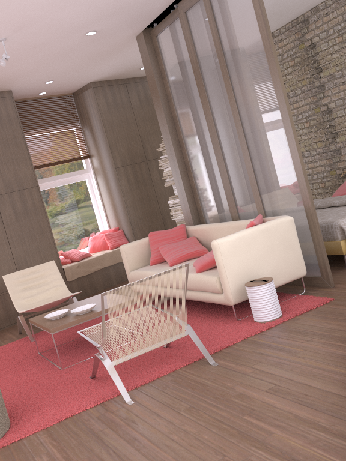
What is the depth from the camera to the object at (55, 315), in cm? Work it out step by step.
Edge pixels: (44, 317), (69, 309)
Actual size across the line of sight ≈ 24.7 cm
Apparent size = √((69 - 44)² + (317 - 309)²) = 26 px
Focal length ≈ 530 px
Distance from the camera = focal length · actual size / apparent size = 530 · 24.7 / 26 = 503.5 cm
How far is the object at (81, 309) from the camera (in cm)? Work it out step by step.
Edge pixels: (70, 312), (95, 304)
Actual size across the line of sight ≈ 24.0 cm
Apparent size = √((95 - 70)² + (312 - 304)²) = 26 px
Distance from the camera = focal length · actual size / apparent size = 530 · 24.0 / 26 = 489.2 cm
